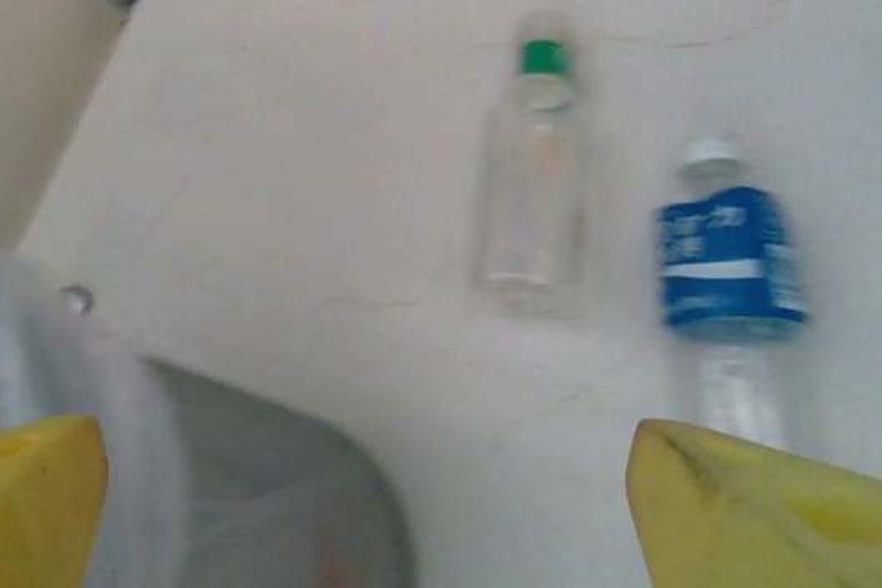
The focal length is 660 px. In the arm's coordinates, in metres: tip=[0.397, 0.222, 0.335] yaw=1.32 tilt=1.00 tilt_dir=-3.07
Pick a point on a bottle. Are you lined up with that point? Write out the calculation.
Bottle: at (735, 307)
Going straight down, the gripper lands at: (628, 511)
Offset right in the image ~ 0.070 m
Offset up in the image ~ 0.087 m
Image right, in the arm's axes = (cos(yaw), sin(yaw)) = (cos(1.32), sin(1.32)) = (0.248, 0.969)
Image up, in the arm's axes = (-sin(yaw), cos(yaw)) = (-0.969, 0.248)
Move = offset right * image right + offset up * image up = 0.070 * (0.248, 0.969) + 0.087 * (-0.969, 0.248) = (-0.067, 0.089) m
Target = tip + move = (0.397, 0.222) + (-0.067, 0.089) = (0.330, 0.311) m
Length of the move = sqrt((-0.067)**2 + 0.089**2) = 0.111 m
Lined up (within 0.02 m)? 0.111 >= 0.02, so no
